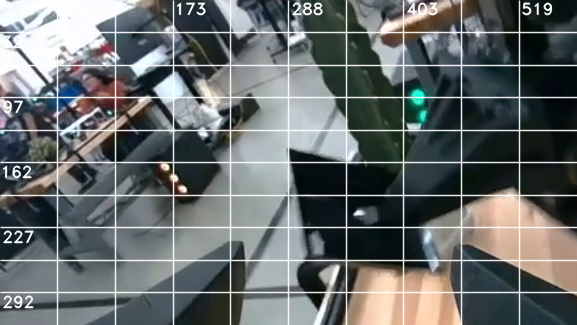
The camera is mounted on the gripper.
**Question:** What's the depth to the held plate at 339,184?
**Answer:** Approximately 0.6 ft.

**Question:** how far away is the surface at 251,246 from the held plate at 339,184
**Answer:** Approximately 7.9 ft.

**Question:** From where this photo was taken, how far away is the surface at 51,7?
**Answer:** Approximately 12.8 ft.

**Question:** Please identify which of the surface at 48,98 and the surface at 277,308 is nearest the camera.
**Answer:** The surface at 277,308.

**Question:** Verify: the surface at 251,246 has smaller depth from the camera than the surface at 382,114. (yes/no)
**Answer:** No.

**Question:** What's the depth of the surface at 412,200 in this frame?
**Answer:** Approximately 0.6 ft.

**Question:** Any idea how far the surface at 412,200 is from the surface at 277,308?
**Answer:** Approximately 6.4 ft.

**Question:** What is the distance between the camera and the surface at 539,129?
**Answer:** Approximately 0.5 ft.

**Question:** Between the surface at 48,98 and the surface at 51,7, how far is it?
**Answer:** Approximately 3.3 ft.

